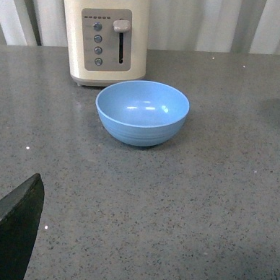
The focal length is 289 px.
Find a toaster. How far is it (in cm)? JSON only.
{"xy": [107, 29], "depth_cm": 49.9}
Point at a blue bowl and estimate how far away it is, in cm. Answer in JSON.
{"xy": [141, 111], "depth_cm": 47.6}
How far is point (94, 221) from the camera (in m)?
0.307
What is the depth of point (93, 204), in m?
0.327
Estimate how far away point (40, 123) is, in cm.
46.8
